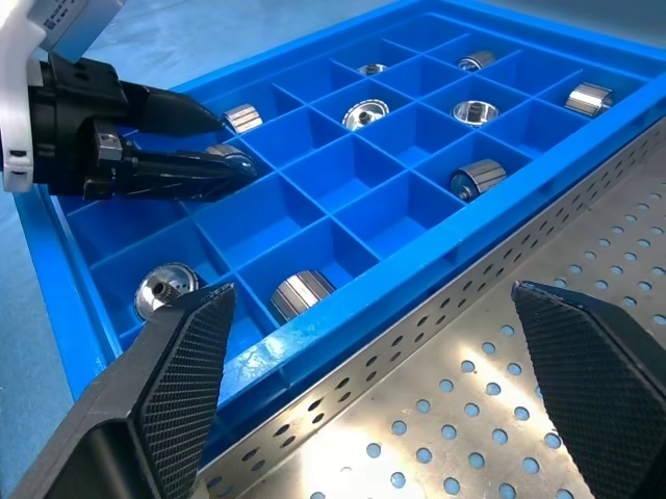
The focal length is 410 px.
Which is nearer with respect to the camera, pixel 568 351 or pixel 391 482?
pixel 568 351

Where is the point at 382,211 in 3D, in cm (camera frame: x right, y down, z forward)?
(3.4, -2.2, 24.8)

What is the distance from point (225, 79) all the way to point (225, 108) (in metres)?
0.021

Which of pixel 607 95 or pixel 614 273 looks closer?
pixel 614 273

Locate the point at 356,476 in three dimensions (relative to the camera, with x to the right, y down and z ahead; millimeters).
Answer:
(13, 97, 173)

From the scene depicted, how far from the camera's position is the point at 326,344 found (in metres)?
0.161

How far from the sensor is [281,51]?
327 mm

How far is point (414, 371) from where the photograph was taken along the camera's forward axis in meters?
0.201

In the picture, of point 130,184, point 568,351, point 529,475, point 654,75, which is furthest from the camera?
point 654,75

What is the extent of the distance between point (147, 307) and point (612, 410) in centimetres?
19.4

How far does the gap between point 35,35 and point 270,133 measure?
150 mm

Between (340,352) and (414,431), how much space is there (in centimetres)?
5.4

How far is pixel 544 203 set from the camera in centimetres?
22.1

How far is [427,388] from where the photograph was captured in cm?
19.6

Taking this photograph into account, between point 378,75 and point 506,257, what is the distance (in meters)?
0.190

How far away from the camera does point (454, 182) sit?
0.832ft

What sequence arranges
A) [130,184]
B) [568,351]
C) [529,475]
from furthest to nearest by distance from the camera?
1. [130,184]
2. [529,475]
3. [568,351]

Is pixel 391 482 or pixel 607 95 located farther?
pixel 607 95

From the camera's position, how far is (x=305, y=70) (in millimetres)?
343

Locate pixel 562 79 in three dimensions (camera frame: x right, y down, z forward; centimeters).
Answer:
(17.3, -12.2, 29.6)

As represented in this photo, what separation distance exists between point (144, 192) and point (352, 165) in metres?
0.138

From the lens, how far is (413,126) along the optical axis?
11.90 inches

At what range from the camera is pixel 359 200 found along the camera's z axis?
0.755 ft
